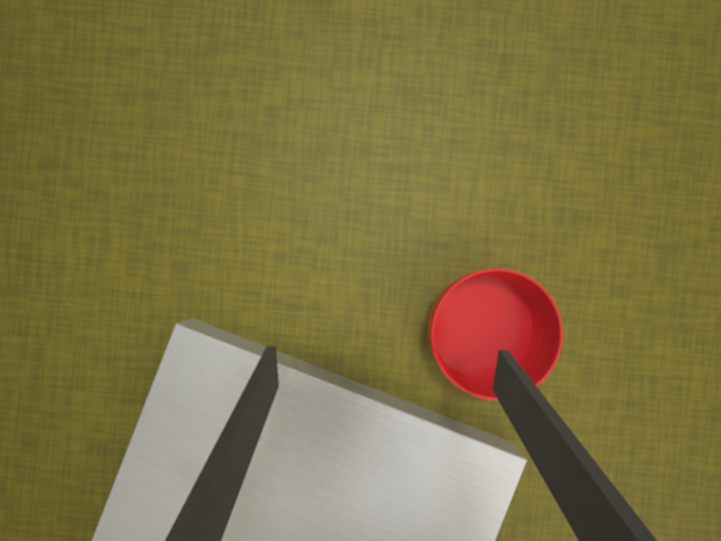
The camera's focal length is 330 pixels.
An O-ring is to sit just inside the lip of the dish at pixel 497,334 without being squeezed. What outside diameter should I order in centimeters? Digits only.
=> 5.6
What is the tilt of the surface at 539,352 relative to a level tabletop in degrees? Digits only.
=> 79
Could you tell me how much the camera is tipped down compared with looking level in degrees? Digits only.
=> 89
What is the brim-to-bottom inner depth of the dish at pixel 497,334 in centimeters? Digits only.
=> 1.8
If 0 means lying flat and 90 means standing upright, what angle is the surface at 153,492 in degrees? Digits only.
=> 0
